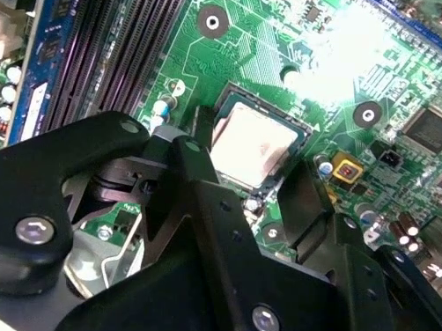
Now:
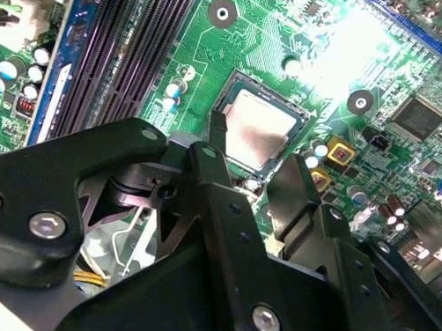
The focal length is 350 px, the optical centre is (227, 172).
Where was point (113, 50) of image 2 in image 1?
[93, 66]
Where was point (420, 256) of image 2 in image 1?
[435, 275]
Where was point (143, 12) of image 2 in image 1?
[125, 24]
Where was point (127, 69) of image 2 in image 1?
[110, 85]
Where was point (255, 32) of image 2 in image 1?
[250, 41]
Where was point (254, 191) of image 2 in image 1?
[253, 211]
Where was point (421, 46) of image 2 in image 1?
[434, 52]
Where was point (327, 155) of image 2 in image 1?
[332, 172]
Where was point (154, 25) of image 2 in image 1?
[137, 37]
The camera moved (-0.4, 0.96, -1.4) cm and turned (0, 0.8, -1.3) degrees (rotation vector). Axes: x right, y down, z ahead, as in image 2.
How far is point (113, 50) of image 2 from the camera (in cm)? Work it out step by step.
Same point in image 1: (93, 66)
Lens distortion: small
Without the rotation = (93, 66) rotated by (0, -0.8, 1.3) degrees = (90, 62)
Disparity in x = 90 - 113 = -23 px
Pixels from centre = 90 - 227 = -137 px
Depth = (focal length · move right - pixels from centre · move ahead) / disparity = (350 · (-0.4) - (-137) · (-1.4)) / (-23) = (-140 - 191.8) / (-23) = -331.8 / (-23) = 14.4 cm
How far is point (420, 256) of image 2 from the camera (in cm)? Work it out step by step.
Same point in image 1: (435, 275)
Lens distortion: small
Without the rotation = (435, 275) rotated by (0, -0.8, 1.3) degrees = (426, 279)
Disparity in y = 279 - 256 = 23 px
Pixels from centre = 279 - 172 = 107 px
Depth = (focal length · move down - pixels from centre · move ahead) / disparity = (350 · 0.96 - 107 · (-1.4)) / 23 = (336 - (-149.8)) / 23 = 485.8 / 23 = 21.1 cm
